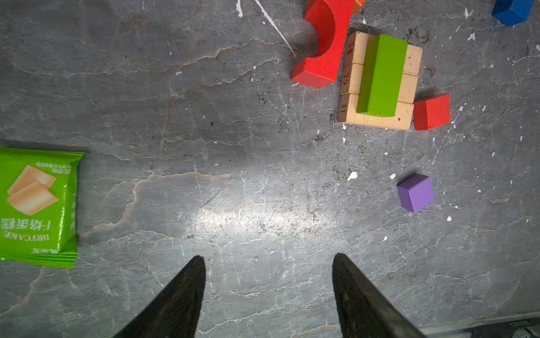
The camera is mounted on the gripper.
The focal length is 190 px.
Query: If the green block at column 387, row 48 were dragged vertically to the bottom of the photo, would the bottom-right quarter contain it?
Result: Yes
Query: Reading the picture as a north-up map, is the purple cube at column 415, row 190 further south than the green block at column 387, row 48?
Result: Yes
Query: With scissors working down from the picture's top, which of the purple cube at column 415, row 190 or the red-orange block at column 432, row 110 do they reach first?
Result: The red-orange block
